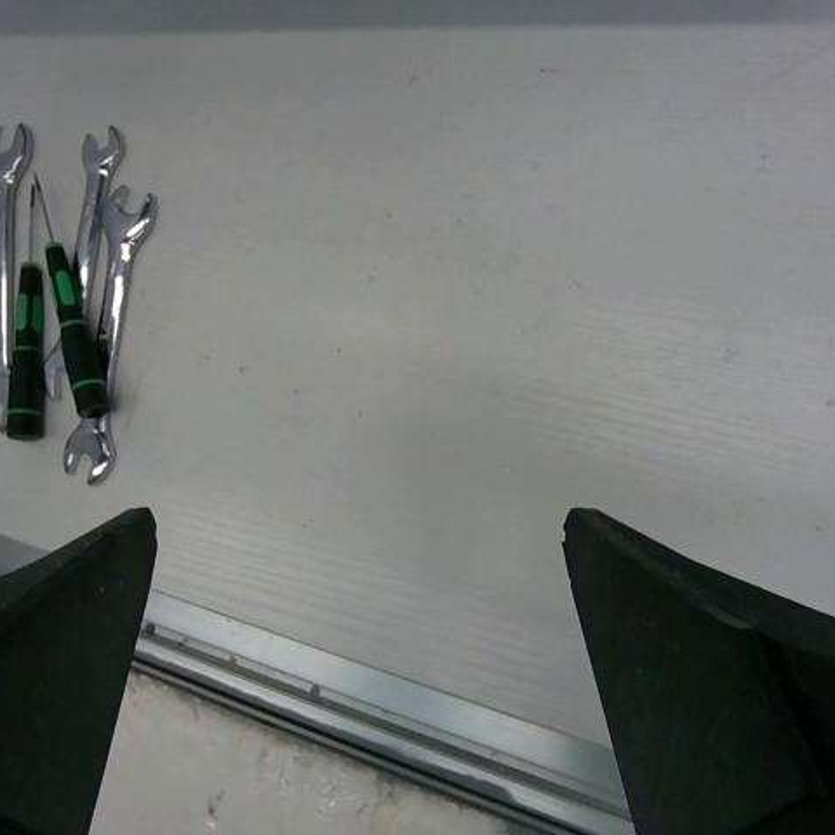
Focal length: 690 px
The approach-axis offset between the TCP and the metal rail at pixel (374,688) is 0.027 meters.
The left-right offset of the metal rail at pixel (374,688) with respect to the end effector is 0.006 meters to the right.
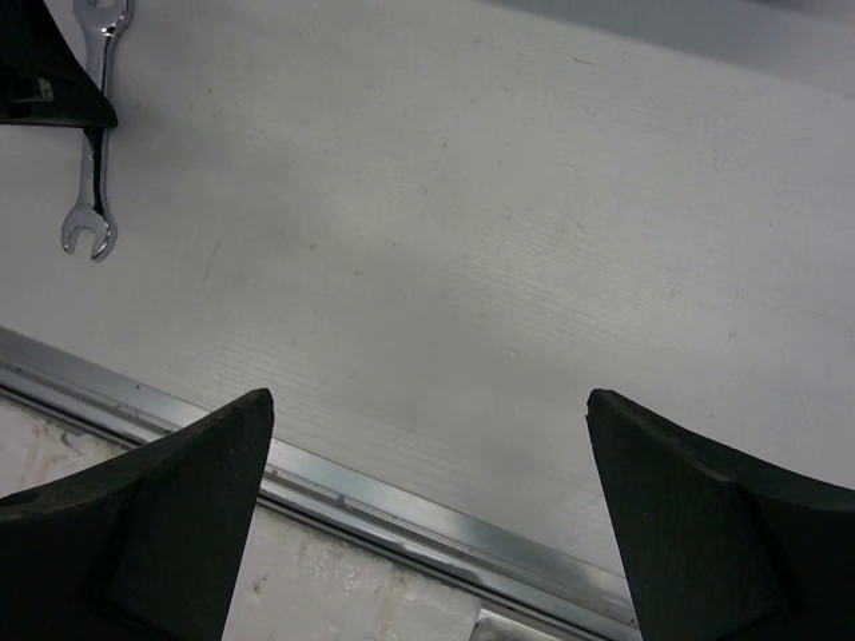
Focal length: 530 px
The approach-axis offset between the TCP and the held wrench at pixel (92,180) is 0.207 meters.
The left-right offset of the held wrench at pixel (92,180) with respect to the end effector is 0.212 meters to the left.
